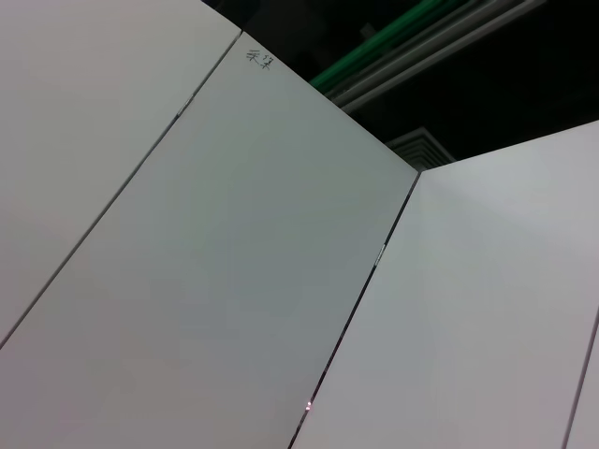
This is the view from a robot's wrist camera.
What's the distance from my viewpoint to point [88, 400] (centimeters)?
approx. 71 cm

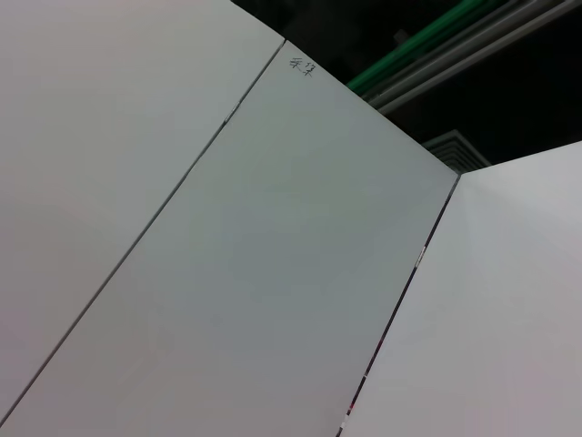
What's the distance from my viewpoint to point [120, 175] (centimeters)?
approx. 79 cm

